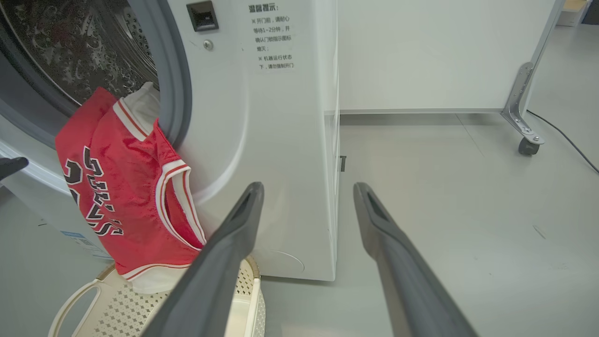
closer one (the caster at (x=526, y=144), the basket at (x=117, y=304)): The basket
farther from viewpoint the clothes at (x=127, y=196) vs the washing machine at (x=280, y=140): The clothes
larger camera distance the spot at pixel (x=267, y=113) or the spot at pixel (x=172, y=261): The spot at pixel (x=172, y=261)
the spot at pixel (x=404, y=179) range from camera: 0.625 m
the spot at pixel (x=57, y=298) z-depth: 0.463 m
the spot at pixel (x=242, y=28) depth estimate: 0.159 m
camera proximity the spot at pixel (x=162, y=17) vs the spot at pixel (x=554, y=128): The spot at pixel (x=162, y=17)
